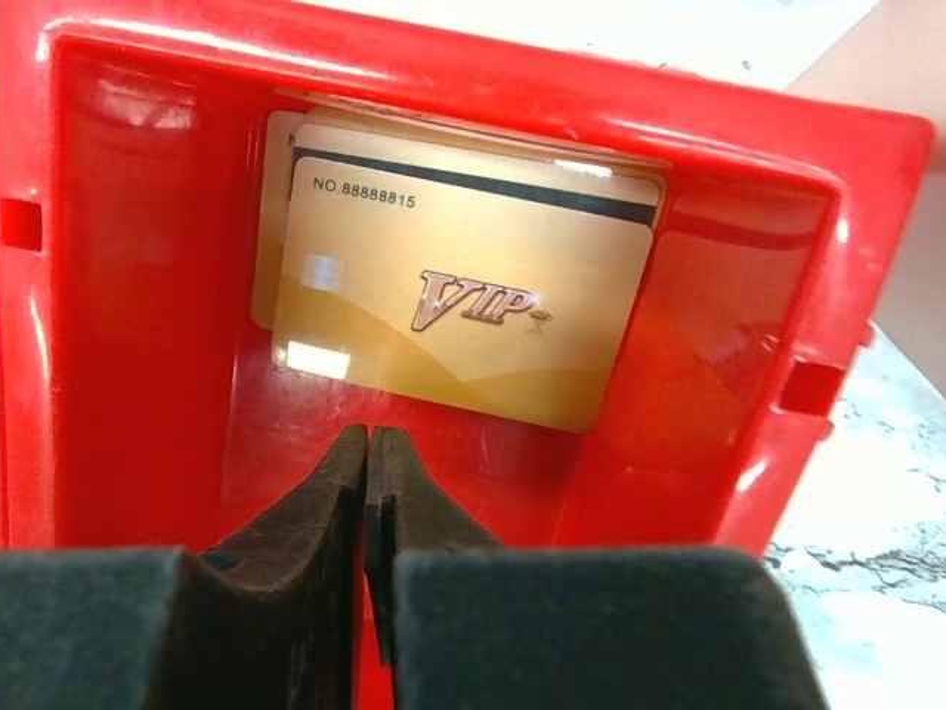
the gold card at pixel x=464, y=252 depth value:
14.8 cm
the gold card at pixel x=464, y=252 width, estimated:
8.3 cm
